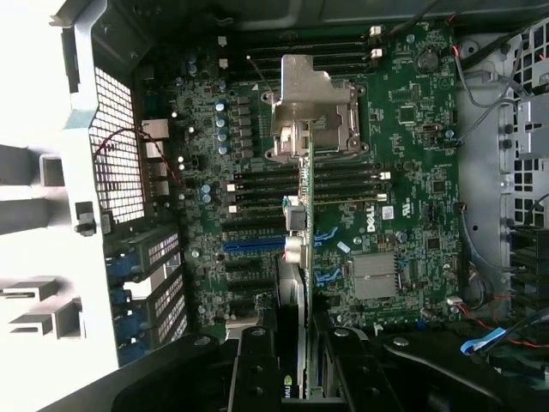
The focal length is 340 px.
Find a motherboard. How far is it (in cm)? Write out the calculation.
Position in the image: (383, 268)
Edge pixels: (171, 190), (457, 169)
Apparent span = sqrt((457 - 171)^2 + (190 - 169)^2) = 287 px
True span ≈ 28.9 cm
Distance = focal length * true span / apparent span = 340 * 28.9 / 287 = 34.2 cm
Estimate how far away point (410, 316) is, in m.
0.352
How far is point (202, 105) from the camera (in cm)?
33.0
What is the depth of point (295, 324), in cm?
13.6
